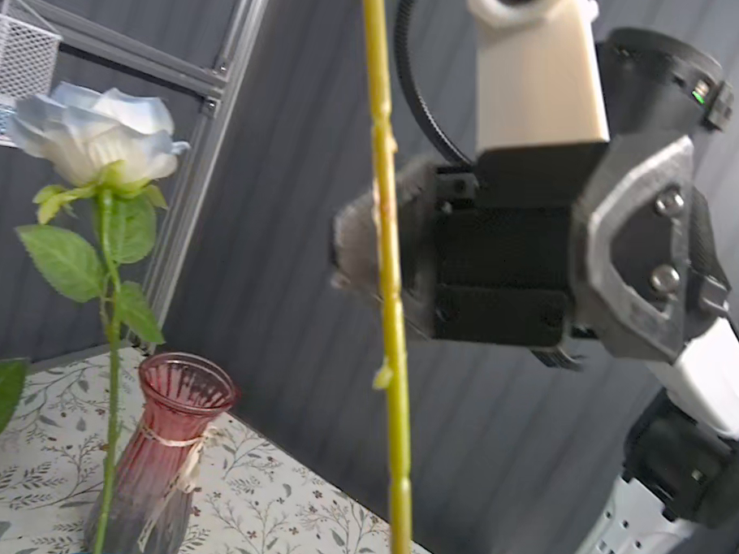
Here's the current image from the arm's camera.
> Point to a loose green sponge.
There isn't a loose green sponge in this view.
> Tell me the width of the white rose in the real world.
Roughly 5.6 cm.
